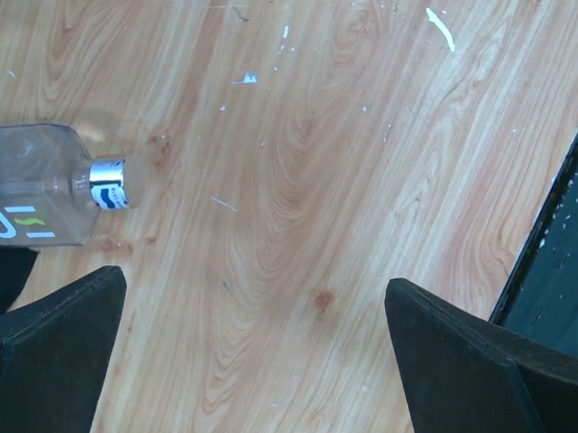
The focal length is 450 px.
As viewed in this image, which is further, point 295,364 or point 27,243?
point 295,364

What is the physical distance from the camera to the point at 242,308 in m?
0.350

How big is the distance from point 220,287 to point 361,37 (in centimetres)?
21.1

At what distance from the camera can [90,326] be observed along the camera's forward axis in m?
0.116

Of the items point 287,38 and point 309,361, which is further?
point 309,361

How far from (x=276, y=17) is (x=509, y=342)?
0.292 m

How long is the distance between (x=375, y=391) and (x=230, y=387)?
4.45 inches

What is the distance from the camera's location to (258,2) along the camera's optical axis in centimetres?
32.7

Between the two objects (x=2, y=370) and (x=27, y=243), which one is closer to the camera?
(x=2, y=370)

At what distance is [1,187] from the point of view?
24.5 centimetres

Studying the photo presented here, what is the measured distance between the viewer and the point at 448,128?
12.83 inches

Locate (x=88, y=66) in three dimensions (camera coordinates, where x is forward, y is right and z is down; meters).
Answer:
(0.340, -0.155, -0.116)

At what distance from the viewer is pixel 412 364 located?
126 millimetres

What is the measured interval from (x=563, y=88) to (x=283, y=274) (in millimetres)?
231

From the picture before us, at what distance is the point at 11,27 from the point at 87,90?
81mm

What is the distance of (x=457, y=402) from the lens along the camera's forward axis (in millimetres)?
99

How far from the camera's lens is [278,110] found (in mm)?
333

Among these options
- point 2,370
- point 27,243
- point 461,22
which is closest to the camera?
point 2,370

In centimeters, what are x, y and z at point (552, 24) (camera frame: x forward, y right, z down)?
(31.5, 17.5, -12.8)

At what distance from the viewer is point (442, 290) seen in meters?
0.337

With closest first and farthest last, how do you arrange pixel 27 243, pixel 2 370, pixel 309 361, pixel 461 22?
1. pixel 2 370
2. pixel 27 243
3. pixel 461 22
4. pixel 309 361

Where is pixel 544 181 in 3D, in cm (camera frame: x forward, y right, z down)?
(32.5, 17.6, -2.4)

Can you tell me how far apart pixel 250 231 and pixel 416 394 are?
234mm
